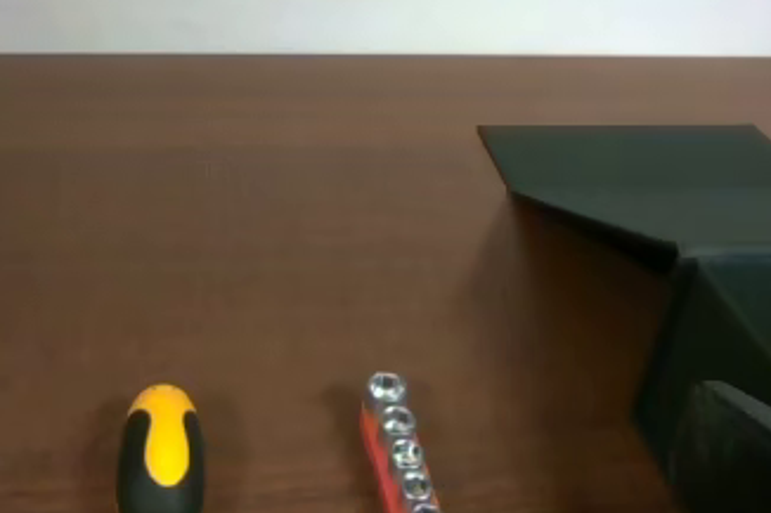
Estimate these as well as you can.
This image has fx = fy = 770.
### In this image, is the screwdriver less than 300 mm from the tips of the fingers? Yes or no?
yes

